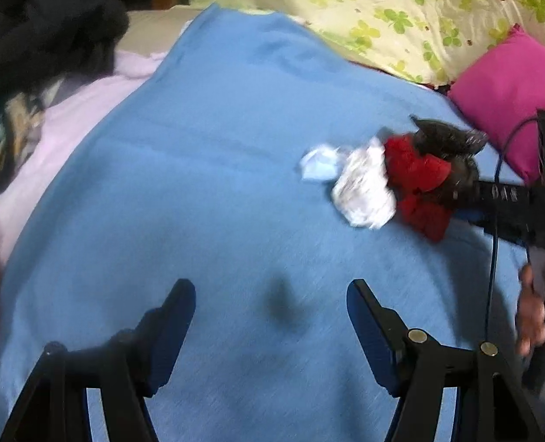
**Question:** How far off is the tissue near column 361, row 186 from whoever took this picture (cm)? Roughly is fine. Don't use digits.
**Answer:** twenty-two centimetres

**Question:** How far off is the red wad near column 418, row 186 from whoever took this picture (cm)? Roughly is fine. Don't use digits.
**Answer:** twenty-two centimetres

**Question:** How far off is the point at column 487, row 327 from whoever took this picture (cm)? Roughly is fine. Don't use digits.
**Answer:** seventeen centimetres

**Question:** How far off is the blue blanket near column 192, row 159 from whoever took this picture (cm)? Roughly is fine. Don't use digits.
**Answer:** twenty-four centimetres

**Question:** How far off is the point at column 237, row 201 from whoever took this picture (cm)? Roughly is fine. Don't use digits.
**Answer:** twenty-two centimetres

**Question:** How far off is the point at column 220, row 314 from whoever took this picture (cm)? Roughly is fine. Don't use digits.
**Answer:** sixteen centimetres

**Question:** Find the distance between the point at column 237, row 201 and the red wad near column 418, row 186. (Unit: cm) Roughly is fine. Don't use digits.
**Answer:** seventeen centimetres

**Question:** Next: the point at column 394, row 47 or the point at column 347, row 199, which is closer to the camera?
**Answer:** the point at column 347, row 199

